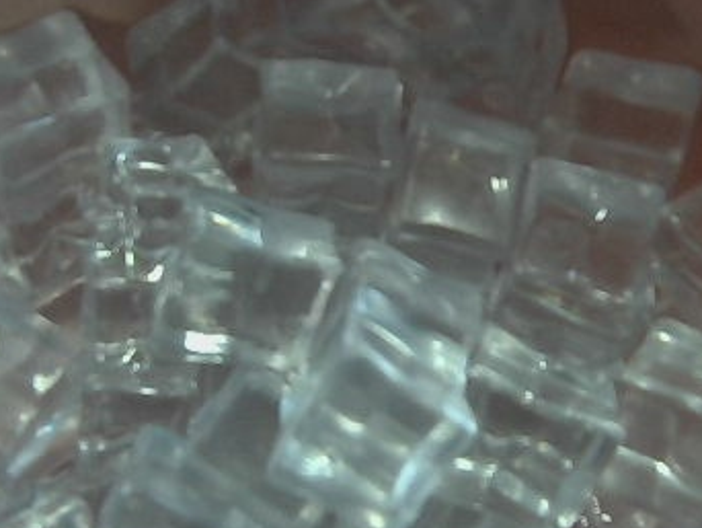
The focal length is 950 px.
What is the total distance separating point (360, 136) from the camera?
147mm

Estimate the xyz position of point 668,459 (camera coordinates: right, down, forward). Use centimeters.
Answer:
(5.1, 3.1, 14.9)

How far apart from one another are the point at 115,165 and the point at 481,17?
6.2cm

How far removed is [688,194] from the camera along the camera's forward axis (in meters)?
0.147

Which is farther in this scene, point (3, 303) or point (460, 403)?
point (3, 303)

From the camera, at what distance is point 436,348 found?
0.136 m

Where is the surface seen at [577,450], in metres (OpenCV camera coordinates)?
(0.036, 0.030, 0.148)

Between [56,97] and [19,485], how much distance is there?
0.206ft

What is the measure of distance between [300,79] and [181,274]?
35 millimetres

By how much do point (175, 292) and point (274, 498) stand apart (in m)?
0.036

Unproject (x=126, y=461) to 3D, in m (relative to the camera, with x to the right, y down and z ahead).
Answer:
(-0.036, 0.031, 0.152)

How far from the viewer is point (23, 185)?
155 millimetres

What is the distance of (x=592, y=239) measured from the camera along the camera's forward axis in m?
0.147

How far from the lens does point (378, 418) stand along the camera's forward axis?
0.425 feet

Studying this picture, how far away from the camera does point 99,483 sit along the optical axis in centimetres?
15.3

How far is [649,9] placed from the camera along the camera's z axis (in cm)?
14.3

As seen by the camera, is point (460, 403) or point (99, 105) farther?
point (99, 105)

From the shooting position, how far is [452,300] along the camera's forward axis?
0.146 m

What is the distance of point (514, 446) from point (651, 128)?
5.4 centimetres

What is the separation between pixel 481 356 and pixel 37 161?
77 mm
